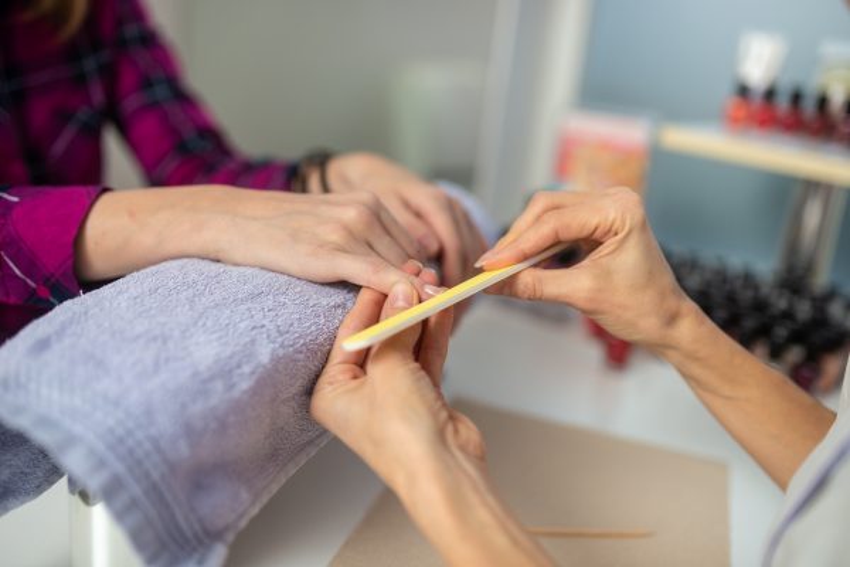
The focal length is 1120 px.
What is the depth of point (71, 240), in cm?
74.5
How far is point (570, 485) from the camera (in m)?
0.856
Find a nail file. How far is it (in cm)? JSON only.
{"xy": [439, 302], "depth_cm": 67.9}
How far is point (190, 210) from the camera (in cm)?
75.8
